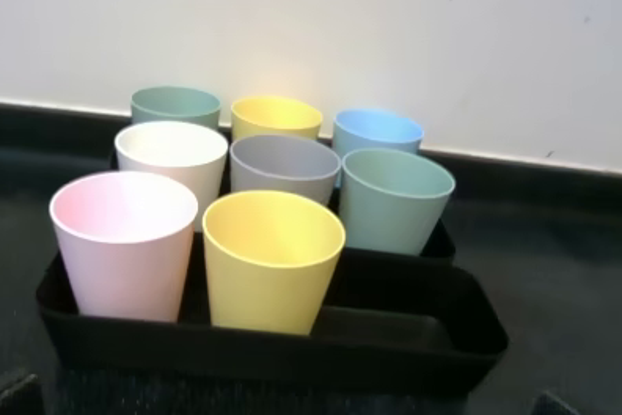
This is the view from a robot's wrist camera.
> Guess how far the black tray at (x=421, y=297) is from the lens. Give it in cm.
The estimated depth of the black tray at (x=421, y=297) from the camera is 35.7 centimeters.
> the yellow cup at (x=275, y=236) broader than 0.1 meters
No
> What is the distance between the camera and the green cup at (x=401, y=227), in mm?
From the lens, the green cup at (x=401, y=227) is about 346 millimeters away.
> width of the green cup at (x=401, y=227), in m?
The physical width of the green cup at (x=401, y=227) comes out to 0.069 meters.
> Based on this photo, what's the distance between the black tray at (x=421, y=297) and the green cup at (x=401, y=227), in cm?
Between the black tray at (x=421, y=297) and the green cup at (x=401, y=227), the distance is 5.3 centimeters.
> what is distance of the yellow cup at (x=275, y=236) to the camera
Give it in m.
Relative to the camera, the yellow cup at (x=275, y=236) sits at a depth of 0.315 meters.
